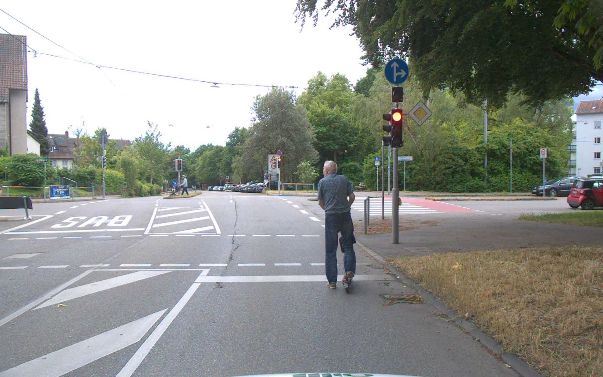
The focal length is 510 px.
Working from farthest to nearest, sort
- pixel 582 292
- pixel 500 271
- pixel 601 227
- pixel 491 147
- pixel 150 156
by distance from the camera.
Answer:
pixel 150 156
pixel 491 147
pixel 601 227
pixel 500 271
pixel 582 292

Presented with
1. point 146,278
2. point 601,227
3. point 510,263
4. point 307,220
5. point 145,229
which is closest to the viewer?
point 510,263

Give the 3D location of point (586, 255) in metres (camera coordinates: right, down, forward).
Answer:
(4.43, 1.06, 8.03)

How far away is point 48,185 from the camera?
37.0 meters

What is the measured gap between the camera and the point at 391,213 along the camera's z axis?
22.8m

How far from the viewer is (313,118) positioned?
61729 millimetres

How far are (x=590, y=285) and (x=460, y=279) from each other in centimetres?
157

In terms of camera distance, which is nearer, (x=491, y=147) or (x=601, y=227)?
(x=601, y=227)

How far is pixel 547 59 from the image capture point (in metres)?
13.6

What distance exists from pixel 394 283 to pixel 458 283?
1.37 metres

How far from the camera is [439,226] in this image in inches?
656

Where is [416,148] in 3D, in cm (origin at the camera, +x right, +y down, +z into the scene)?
(965, -309, 4443)

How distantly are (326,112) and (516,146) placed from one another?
24.9 m

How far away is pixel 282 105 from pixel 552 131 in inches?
1051

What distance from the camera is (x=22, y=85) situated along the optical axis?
44034mm

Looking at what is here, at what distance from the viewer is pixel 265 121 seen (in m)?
51.5

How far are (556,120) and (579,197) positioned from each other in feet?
85.1

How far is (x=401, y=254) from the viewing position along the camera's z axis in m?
10.5

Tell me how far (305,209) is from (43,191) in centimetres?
2272

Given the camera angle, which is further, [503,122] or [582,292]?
[503,122]

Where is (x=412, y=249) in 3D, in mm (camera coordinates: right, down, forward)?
(2314, 1327, 11054)

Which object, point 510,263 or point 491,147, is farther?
point 491,147

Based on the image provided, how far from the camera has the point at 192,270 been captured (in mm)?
8770
